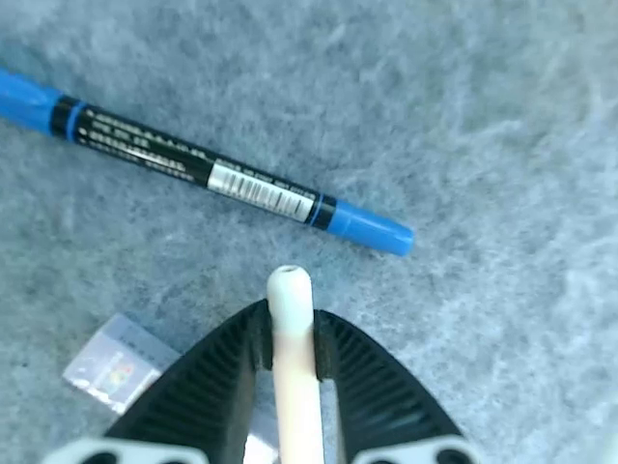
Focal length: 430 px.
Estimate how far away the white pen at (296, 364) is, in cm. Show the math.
Physical size ≈ 1.2 cm
Edge pixels: (273, 366), (315, 363)
Apparent size = sqrt((315 - 273)^2 + (366 - 363)^2) = 42 px
Distance from the camera = focal length * physical size / apparent size = 430 * 1.2 / 42 = 12.3 cm
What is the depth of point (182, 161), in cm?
11.3
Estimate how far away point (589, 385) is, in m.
0.152
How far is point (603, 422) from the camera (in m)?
0.155
